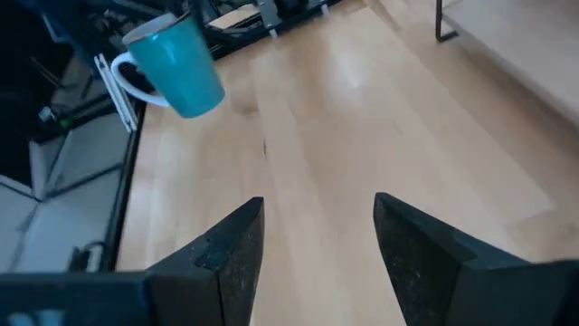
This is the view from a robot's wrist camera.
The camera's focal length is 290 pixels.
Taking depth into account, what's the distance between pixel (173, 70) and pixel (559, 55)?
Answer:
About 0.411 m.
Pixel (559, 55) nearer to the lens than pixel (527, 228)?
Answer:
No.
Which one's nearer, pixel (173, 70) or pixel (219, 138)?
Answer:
Pixel (173, 70).
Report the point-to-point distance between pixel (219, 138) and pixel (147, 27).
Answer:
About 0.172 m.
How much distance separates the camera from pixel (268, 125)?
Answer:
About 0.432 m.
